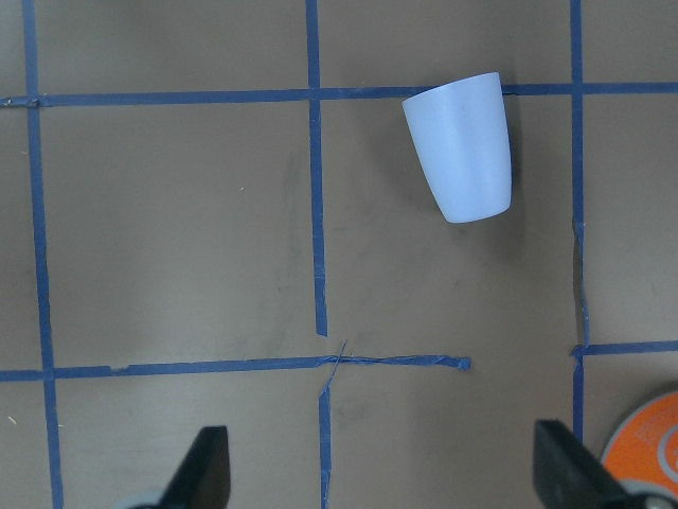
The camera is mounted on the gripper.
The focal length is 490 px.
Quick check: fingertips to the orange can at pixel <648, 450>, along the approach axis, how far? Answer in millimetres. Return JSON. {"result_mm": 245}
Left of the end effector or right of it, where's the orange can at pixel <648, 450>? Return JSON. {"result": "right"}
